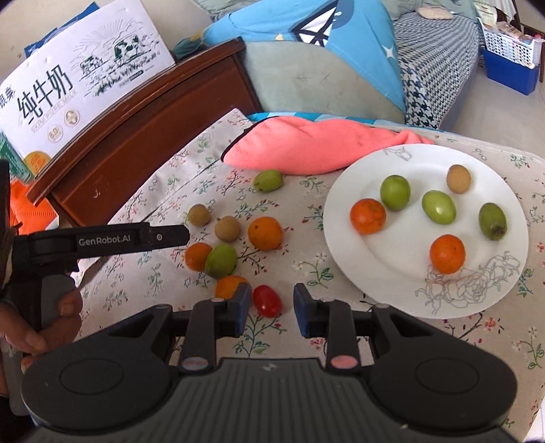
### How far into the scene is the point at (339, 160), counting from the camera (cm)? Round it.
Looks like 28 centimetres.

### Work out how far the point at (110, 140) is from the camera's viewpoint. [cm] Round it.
The depth is 34 centimetres.

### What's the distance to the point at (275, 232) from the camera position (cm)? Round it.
About 23 centimetres from the camera.

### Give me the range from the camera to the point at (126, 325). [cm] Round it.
It's 7 centimetres away.

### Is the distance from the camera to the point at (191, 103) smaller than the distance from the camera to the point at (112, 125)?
no

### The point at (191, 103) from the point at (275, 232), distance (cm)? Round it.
roughly 34 centimetres

